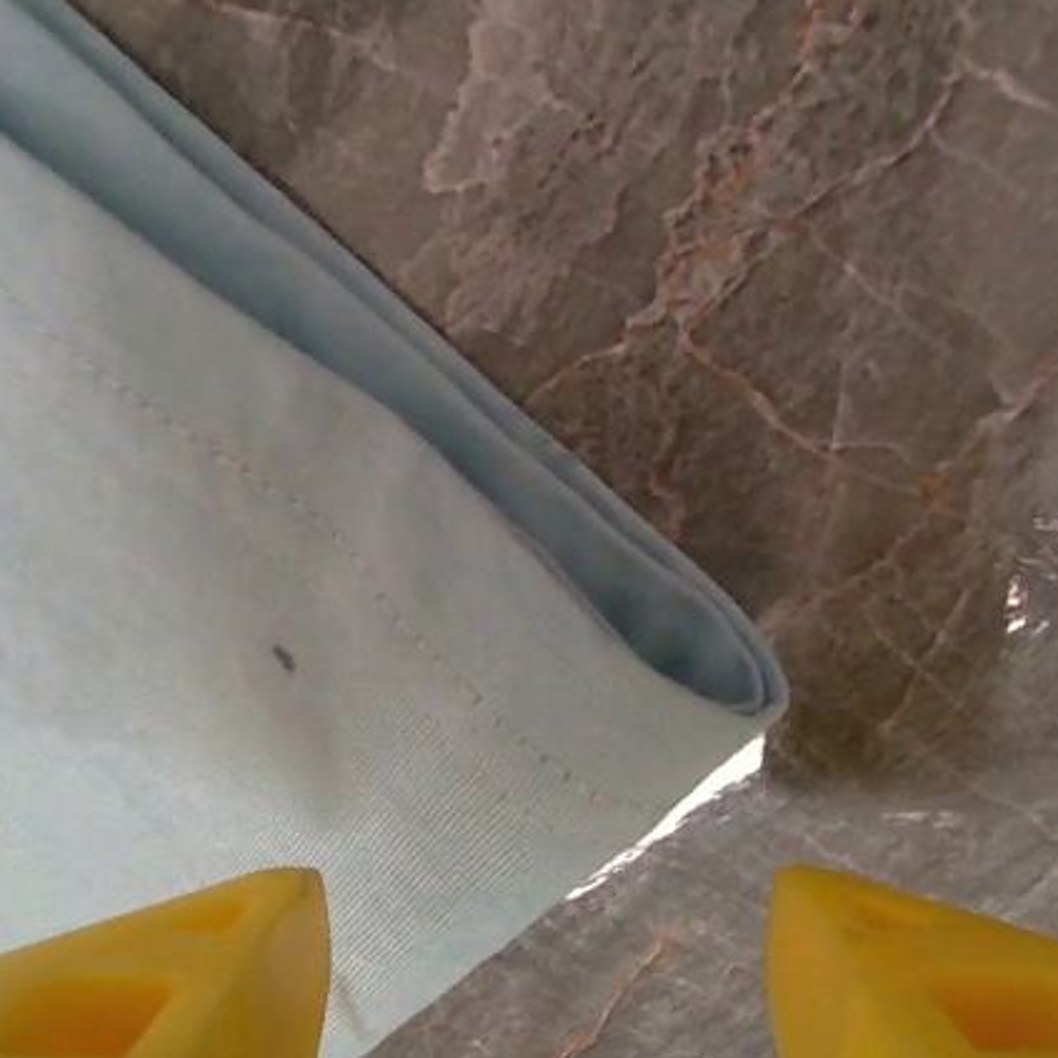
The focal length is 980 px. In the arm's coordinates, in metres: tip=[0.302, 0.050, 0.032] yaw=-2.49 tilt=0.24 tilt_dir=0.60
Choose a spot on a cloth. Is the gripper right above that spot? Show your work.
Cloth: at (158, 576)
Spot straight below the gripper: (552, 894)
Gap right in the picture ≈ -0.044 m
Gap up in the picture ≈ 0.027 m
Picture right, in the arm's axes = (cos(yaw), sin(yaw)) = (cos(-2.49), sin(-2.49)) = (-0.795, -0.606)
Picture up, in the arm's axes = (-sin(yaw), cos(yaw)) = (0.606, -0.795)
Move = gap right · picture right + gap up · picture up = -0.044 · (-0.795, -0.606) + 0.027 · (0.606, -0.795) = (0.051, 0.005) m
Target = tip + move = (0.302, 0.050) + (0.051, 0.005) = (0.353, 0.055) m
Distance to move = √(0.051² + 0.005²) = 0.051 m
Lined up (within 0.02 m)? 0.051 ≥ 0.02, so no
